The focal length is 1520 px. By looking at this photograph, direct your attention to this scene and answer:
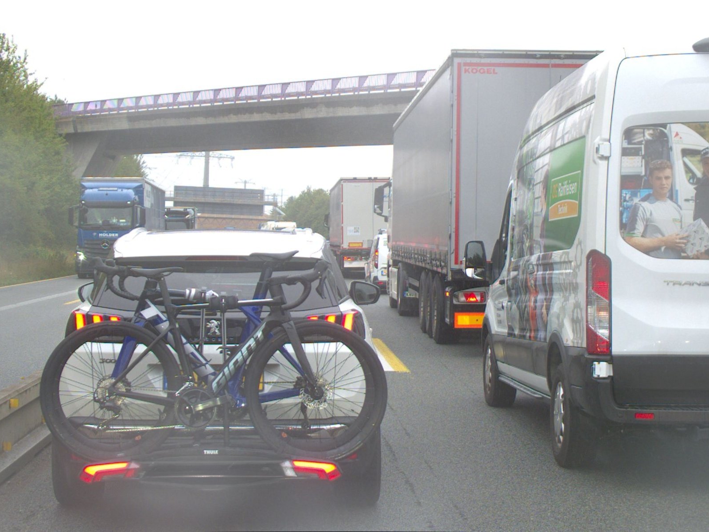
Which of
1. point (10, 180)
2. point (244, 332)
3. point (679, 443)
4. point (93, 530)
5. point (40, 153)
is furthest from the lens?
point (40, 153)

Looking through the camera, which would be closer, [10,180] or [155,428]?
[155,428]

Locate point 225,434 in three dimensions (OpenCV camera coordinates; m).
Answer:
(-0.60, 0.78, 7.11)

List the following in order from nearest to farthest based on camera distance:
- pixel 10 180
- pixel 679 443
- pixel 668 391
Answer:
pixel 668 391 → pixel 679 443 → pixel 10 180

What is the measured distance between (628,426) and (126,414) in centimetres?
327

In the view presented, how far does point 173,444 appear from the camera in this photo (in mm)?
7141

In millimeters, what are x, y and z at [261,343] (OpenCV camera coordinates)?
(-451, 371, 7351)

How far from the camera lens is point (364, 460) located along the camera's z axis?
23.5 feet

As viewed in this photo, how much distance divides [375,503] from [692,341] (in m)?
2.72

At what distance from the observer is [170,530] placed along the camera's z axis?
7013mm

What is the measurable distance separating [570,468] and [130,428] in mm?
3112

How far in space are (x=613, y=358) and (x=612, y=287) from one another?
43cm

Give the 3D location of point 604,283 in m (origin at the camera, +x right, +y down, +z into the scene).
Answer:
(1.50, 0.10, 9.14)

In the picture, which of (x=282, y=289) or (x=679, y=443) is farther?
(x=679, y=443)

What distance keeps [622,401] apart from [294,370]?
2.49m

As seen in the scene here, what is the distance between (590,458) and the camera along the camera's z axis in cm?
924

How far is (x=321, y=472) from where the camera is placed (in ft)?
23.3

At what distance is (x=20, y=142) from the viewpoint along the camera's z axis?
70286 mm

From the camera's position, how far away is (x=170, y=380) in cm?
757

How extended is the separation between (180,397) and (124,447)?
1.28 ft

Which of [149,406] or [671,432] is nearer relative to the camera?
[149,406]

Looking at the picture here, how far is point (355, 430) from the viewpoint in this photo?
712 cm

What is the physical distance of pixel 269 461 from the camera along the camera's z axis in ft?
23.4
